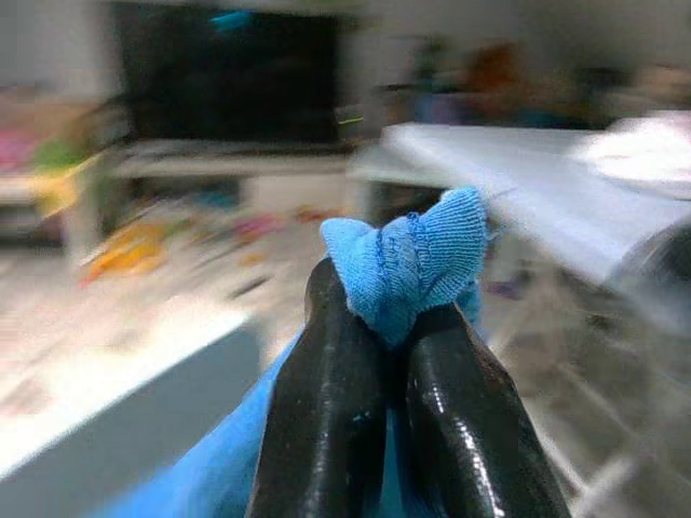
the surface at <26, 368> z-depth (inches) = 43.0
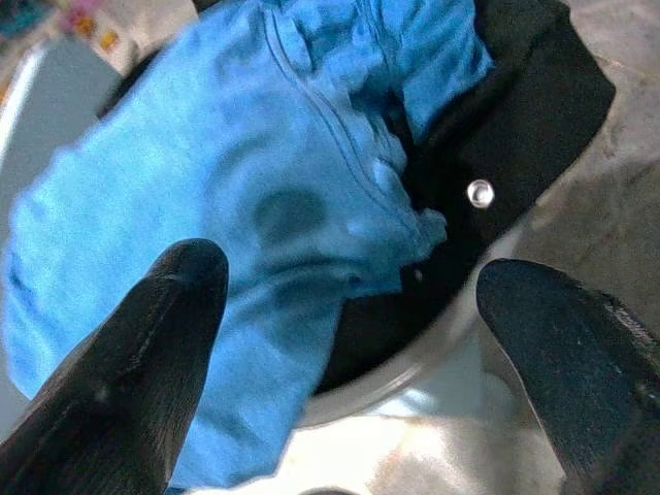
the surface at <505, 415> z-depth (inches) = 25.2
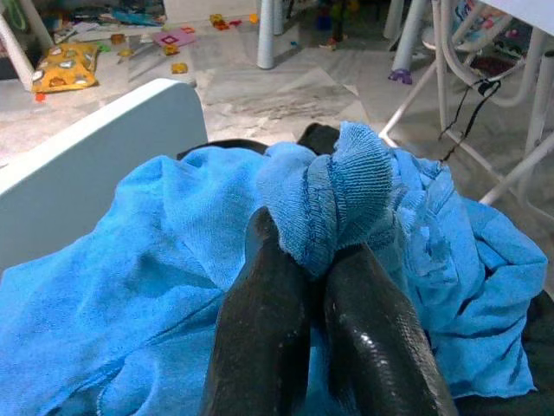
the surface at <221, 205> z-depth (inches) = 4.9
